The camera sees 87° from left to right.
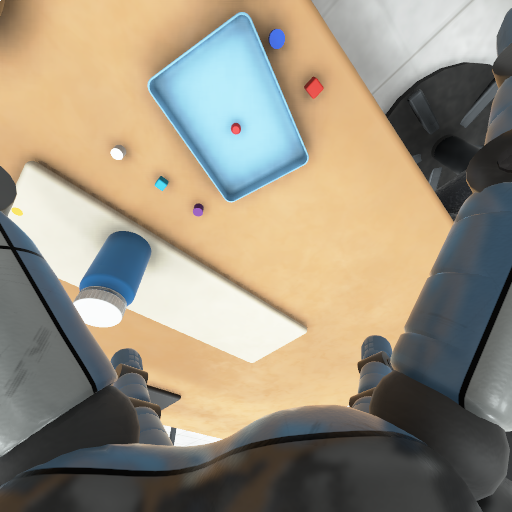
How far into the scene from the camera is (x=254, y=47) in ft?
0.907

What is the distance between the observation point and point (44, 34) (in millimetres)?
264

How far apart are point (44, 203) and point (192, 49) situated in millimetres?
275

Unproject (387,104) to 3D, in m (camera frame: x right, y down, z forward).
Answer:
(0.490, -0.564, 1.010)

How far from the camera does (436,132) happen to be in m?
1.029

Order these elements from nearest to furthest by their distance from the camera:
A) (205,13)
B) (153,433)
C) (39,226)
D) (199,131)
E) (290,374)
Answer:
(153,433) < (205,13) < (199,131) < (39,226) < (290,374)

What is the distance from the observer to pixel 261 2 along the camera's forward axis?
25.6 centimetres

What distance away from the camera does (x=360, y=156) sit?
1.172 feet

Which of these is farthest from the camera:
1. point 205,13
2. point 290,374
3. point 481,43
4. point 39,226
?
point 481,43

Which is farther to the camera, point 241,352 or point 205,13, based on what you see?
point 241,352

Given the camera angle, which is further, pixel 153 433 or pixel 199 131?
pixel 199 131

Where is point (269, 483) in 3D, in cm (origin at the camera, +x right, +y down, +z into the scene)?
(0.1, 2.1, 2.5)

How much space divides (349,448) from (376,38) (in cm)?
118.5

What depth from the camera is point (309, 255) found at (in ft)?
1.529

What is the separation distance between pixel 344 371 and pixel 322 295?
34.1 cm

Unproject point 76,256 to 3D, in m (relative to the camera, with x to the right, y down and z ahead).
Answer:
(-0.279, 0.001, 0.421)

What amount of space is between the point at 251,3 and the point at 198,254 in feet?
1.053

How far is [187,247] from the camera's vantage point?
17.42 inches

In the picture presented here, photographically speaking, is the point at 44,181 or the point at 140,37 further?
the point at 44,181

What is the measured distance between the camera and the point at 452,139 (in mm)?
1000

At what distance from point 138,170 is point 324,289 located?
0.377 metres

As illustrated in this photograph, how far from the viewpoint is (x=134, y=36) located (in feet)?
0.879

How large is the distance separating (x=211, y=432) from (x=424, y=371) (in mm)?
1186
